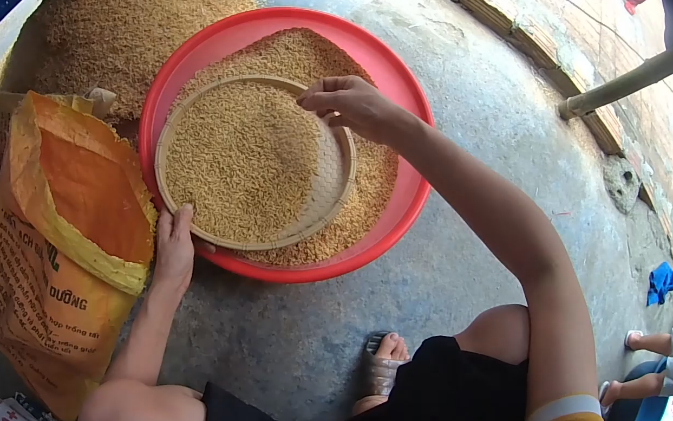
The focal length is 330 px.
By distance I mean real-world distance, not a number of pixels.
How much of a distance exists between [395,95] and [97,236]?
0.58m

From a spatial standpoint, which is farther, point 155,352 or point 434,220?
point 434,220

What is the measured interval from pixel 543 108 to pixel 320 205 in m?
0.77

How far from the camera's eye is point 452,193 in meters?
0.32

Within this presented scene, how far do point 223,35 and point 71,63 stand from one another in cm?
30.1

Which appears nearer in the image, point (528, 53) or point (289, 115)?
point (289, 115)

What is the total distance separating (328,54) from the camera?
0.57m

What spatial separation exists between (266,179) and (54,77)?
489 millimetres

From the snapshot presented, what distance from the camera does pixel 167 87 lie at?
456mm

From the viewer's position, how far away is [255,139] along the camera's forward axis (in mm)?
445

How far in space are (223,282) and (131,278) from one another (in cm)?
22.6

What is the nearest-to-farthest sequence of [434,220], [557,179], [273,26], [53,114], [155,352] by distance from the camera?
[155,352] < [53,114] < [273,26] < [434,220] < [557,179]

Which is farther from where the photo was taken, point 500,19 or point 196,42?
point 500,19

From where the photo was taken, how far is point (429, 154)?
321 mm

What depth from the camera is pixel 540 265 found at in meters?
0.26

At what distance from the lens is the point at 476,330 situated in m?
0.29

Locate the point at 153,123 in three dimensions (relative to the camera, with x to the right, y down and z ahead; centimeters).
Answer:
(-27.2, -13.8, 43.7)

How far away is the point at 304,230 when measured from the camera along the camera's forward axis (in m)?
0.41

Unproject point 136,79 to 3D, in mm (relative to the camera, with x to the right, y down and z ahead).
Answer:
(-360, -254, 504)

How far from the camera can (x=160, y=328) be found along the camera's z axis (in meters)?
0.33

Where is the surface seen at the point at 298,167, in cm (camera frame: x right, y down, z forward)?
(-5.1, -5.7, 44.1)

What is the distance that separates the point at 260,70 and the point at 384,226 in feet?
1.09

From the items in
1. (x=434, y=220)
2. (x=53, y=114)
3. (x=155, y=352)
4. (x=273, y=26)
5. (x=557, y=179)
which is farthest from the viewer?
(x=557, y=179)
